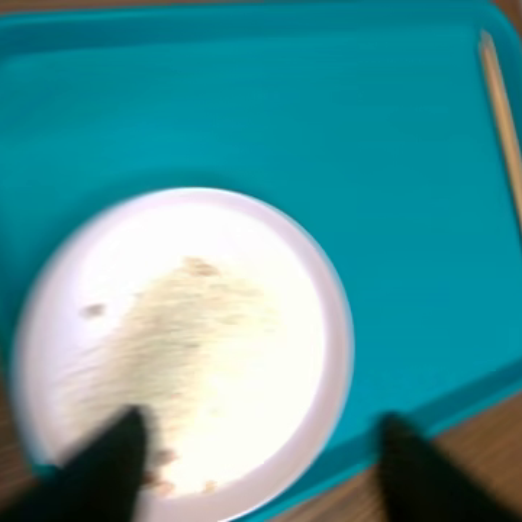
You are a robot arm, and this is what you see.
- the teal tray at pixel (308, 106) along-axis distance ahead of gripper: 26 cm
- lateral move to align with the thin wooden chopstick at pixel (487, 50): right 18 cm
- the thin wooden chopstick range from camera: 38 cm
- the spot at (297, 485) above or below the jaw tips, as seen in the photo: below
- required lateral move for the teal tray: right
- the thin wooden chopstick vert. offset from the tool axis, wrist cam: up 6 cm
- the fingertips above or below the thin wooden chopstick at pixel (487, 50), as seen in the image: below
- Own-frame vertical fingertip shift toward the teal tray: up
